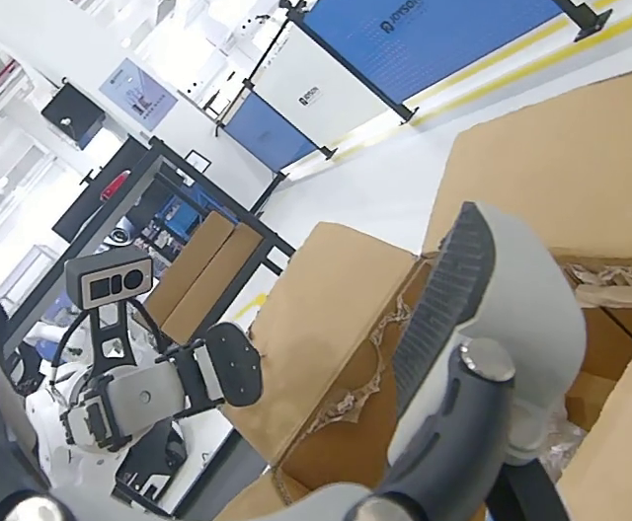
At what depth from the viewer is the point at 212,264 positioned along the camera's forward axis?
100.3cm

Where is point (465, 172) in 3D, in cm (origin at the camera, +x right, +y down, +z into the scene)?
(12.7, -7.3, 43.5)

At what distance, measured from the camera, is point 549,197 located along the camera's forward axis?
0.338 metres

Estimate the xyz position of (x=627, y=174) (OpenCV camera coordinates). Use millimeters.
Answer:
(173, -47, 289)

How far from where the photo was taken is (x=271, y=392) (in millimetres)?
474

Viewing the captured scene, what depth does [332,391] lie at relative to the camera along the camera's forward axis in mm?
446

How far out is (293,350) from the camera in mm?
483

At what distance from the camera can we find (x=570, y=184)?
0.325m

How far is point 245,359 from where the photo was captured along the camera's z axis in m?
0.346

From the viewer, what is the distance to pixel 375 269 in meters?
0.486

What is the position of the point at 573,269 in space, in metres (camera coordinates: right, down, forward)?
(0.155, 0.007, 0.324)

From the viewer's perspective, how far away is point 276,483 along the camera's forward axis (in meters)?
0.414
